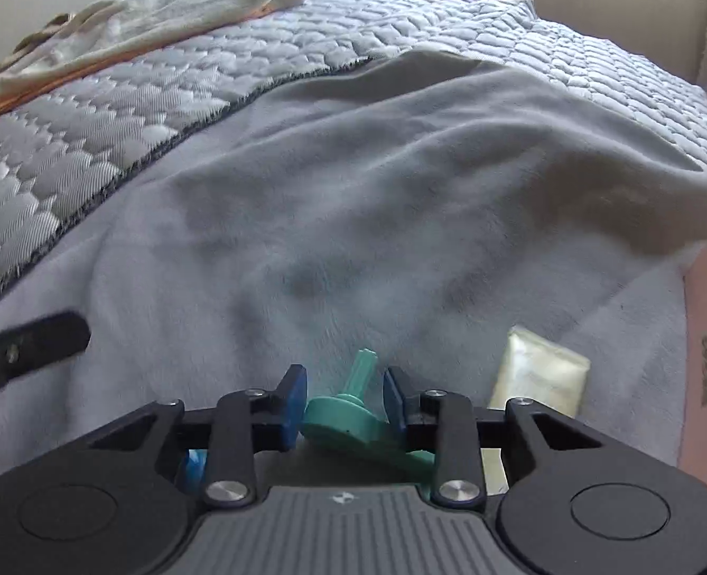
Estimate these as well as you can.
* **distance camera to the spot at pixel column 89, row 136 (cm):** 34
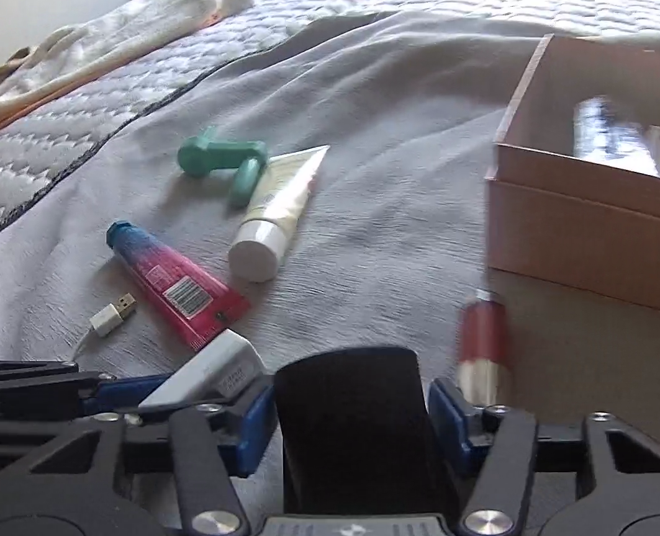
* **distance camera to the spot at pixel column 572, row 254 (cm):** 19
